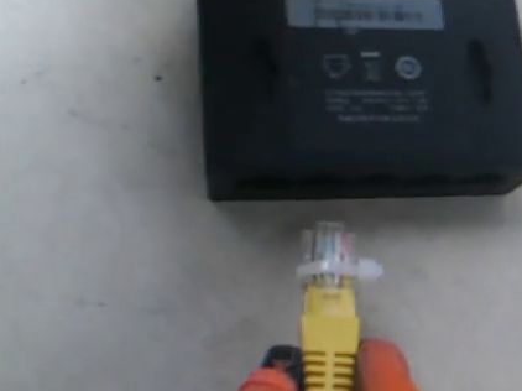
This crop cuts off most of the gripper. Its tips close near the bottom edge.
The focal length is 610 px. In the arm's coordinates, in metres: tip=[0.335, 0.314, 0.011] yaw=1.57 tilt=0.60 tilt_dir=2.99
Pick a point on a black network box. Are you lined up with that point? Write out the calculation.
Black network box: pixel (353, 85)
Going straight down, the gripper lands at: (330, 388)
Offset right in the picture ≈ 0.006 m
Offset up in the picture ≈ 0.070 m
Picture right, in the arm's axes = (cos(yaw), sin(yaw)) = (cos(1.57), sin(1.57)) = (0.001, 1.000)
Picture up, in the arm's axes = (-sin(yaw), cos(yaw)) = (-1.000, 0.001)
Move = offset right × picture right + offset up × picture up = 0.006 × (0.001, 1.000) + 0.070 × (-1.000, 0.001) = (-0.070, 0.006) m
Goal = tip + move = (0.335, 0.314) + (-0.070, 0.006) = (0.265, 0.320) m
Length of the move = √((-0.070)² + 0.006²) = 0.070 m
Lined up (within 0.02 m)? 0.070 ≥ 0.02, so no
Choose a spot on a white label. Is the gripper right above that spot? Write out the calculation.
White label: pixel (353, 11)
Going straight down, the gripper lands at: (330, 388)
Offset right in the picture ≈ 0.006 m
Offset up in the picture ≈ 0.090 m
Picture right, in the arm's axes = (cos(yaw), sin(yaw)) = (cos(1.57), sin(1.57)) = (0.001, 1.000)
Picture up, in the arm's axes = (-sin(yaw), cos(yaw)) = (-1.000, 0.001)
Move = offset right × picture right + offset up × picture up = 0.006 × (0.001, 1.000) + 0.090 × (-1.000, 0.001) = (-0.090, 0.006) m
Goal = tip + move = (0.335, 0.314) + (-0.090, 0.006) = (0.245, 0.320) m
Length of the move = √((-0.090)² + 0.006²) = 0.090 m
Lined up (within 0.02 m)? 0.090 ≥ 0.02, so no
